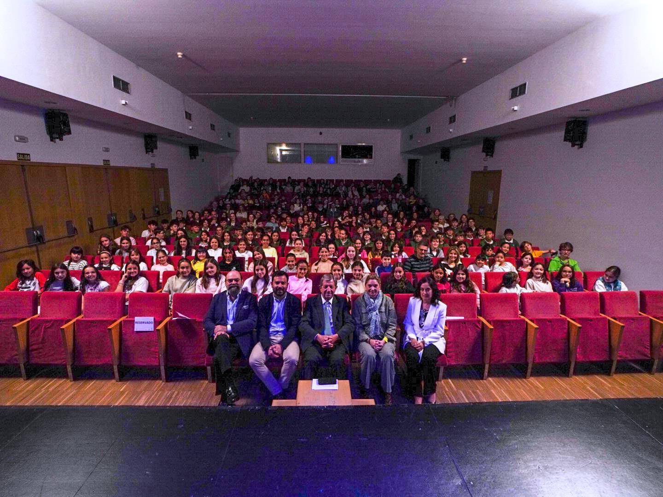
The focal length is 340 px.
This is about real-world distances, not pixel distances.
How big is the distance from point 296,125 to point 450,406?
43.6 feet

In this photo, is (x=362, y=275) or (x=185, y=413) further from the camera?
(x=362, y=275)

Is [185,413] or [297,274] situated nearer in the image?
[185,413]

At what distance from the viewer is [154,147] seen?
842 centimetres

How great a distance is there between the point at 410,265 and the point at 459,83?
14.8ft

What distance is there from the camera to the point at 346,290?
13.4 ft

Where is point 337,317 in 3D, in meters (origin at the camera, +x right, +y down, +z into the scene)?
(0.06, 0.66, 3.26)

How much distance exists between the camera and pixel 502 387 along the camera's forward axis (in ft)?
10.8

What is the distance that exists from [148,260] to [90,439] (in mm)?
3963

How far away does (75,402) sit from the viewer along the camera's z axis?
296 centimetres

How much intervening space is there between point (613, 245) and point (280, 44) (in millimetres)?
5673

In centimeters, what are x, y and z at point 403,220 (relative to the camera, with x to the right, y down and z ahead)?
(187, -73, 887)

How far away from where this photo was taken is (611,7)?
3684 millimetres

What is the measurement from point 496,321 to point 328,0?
3.72 m

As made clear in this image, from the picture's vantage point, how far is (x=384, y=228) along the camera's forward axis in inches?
278

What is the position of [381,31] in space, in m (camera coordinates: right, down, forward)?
(0.64, -2.77, 4.34)

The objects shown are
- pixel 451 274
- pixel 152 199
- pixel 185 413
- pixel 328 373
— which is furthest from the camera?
pixel 152 199

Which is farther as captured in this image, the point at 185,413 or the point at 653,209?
the point at 653,209

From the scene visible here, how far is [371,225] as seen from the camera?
8164mm

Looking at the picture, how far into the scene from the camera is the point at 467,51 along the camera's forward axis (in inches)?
202

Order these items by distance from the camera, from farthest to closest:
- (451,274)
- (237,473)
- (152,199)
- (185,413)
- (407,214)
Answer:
1. (407,214)
2. (152,199)
3. (451,274)
4. (185,413)
5. (237,473)

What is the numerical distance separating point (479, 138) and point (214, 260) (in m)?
7.55

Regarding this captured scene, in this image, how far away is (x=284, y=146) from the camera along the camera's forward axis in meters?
14.6
